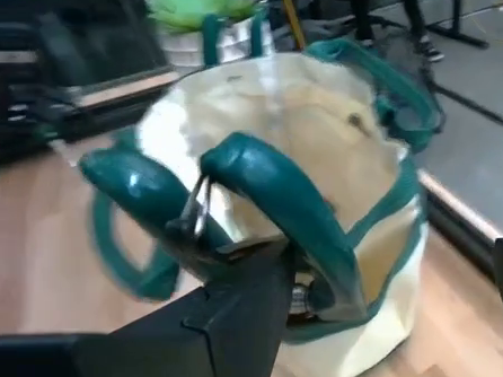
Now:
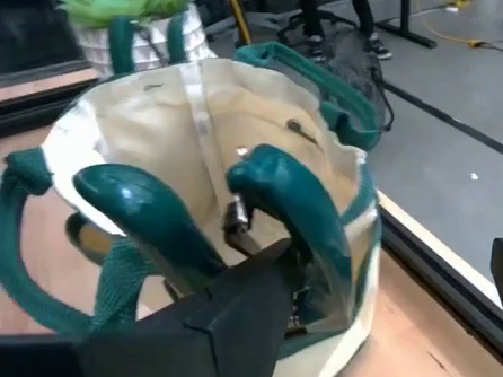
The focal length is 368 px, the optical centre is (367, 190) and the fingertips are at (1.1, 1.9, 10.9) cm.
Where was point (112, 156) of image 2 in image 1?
[196, 139]
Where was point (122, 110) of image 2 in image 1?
[207, 98]
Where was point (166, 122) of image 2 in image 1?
[243, 111]
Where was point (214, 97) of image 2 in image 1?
[287, 90]
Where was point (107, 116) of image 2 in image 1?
[194, 103]
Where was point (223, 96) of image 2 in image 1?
[294, 89]
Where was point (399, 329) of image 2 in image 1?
[459, 316]
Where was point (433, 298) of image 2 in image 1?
[494, 288]
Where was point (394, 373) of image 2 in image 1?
[455, 357]
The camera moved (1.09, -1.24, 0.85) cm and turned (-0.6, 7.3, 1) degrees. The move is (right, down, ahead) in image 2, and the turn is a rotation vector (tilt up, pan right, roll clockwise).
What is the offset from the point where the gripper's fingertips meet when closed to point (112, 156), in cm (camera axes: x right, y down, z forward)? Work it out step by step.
Match in image 1: (196, 139)
Lens distortion: small, but the shift is too small to rely on once the turn is undone
Depth by eye ≈ 22.7 cm
Right of the camera ≈ -15.9 cm
Down from the camera ≈ -2.1 cm
From the fingertips = (right, down, depth) − fingertips = (-15.9, -2.1, 22.7) − (1.1, 1.9, 10.9) = (-17.0, -4.0, 11.8) cm
Between the fingers? no
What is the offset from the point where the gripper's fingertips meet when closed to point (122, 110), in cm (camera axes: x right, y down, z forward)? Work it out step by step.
Match in image 1: (207, 98)
Lens distortion: small, but the shift is too small to rely on once the turn is undone
Depth by eye ≈ 22.8 cm
Right of the camera ≈ -15.4 cm
Down from the camera ≈ -5.1 cm
From the fingertips = (right, down, depth) − fingertips = (-15.4, -5.1, 22.8) − (1.1, 1.9, 10.9) = (-16.5, -7.0, 11.9) cm
Between the fingers? no
